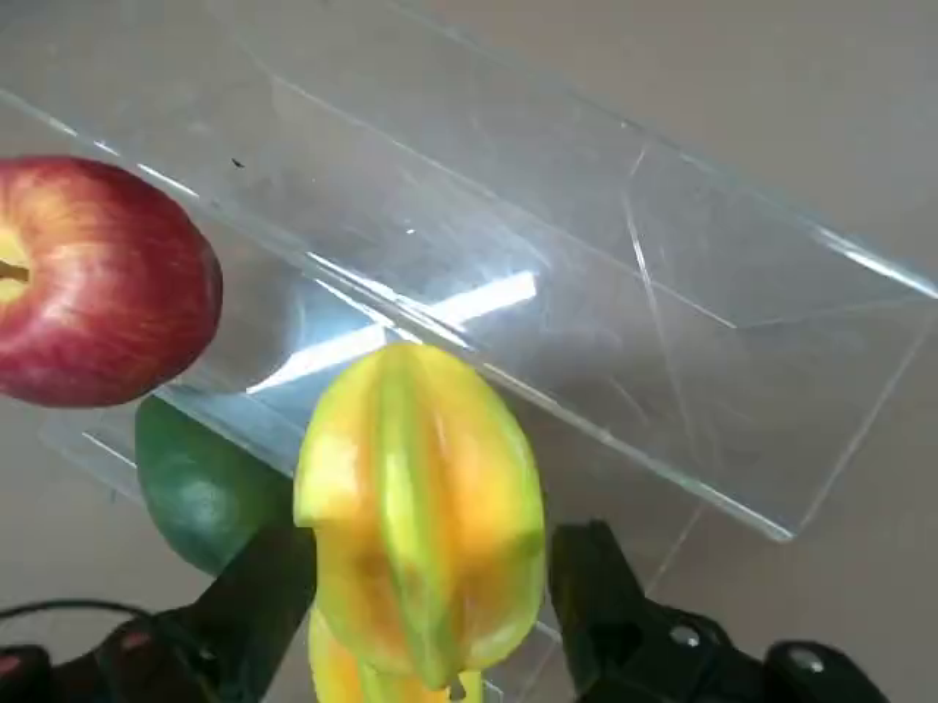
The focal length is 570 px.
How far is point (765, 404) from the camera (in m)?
0.291
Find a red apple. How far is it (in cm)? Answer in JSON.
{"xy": [101, 283], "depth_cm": 15.5}
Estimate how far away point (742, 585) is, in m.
0.294
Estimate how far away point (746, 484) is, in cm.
29.3
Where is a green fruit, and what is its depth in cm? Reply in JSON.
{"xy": [210, 488], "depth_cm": 23.2}
